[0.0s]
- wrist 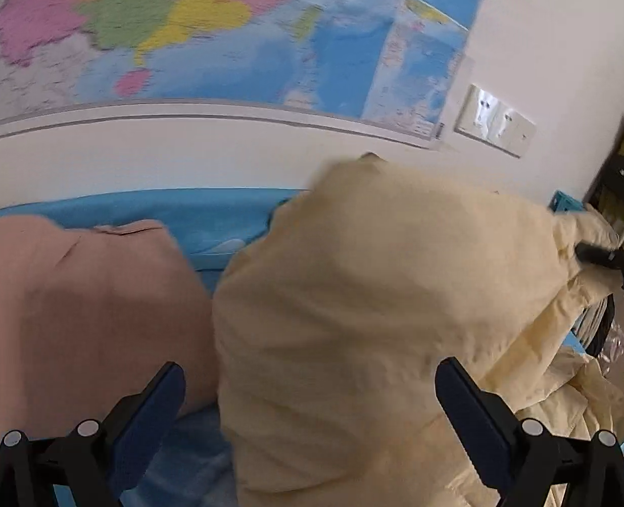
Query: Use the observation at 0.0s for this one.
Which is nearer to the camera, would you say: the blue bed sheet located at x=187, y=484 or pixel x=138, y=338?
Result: the blue bed sheet located at x=187, y=484
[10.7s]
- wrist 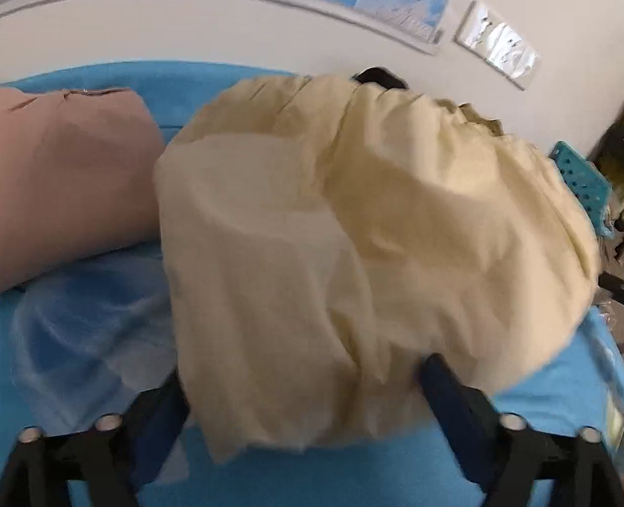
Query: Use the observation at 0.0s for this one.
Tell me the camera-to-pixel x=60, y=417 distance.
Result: approximately 119 millimetres
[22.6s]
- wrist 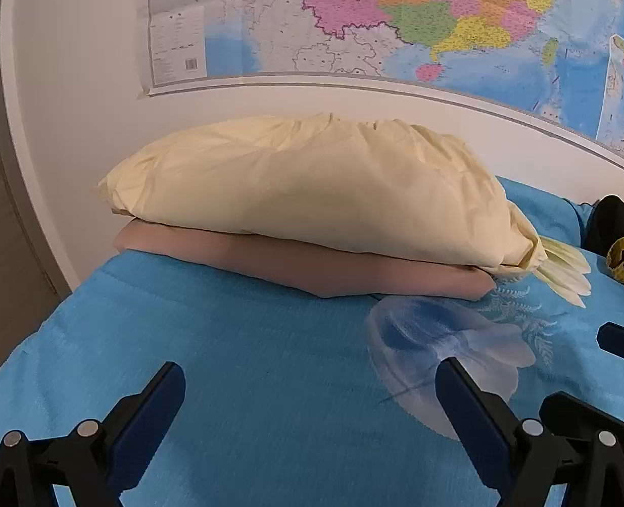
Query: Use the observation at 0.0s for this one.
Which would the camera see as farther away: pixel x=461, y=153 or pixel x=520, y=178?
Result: pixel x=520, y=178
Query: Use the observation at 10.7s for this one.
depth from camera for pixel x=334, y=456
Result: approximately 113 millimetres
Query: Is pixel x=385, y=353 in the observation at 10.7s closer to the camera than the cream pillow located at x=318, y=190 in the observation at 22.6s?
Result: yes
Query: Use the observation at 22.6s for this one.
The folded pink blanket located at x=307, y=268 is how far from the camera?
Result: approximately 248 millimetres
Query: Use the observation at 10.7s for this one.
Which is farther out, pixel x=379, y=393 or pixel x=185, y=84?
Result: pixel x=185, y=84
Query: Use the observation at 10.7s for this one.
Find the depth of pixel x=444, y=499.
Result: approximately 107 millimetres
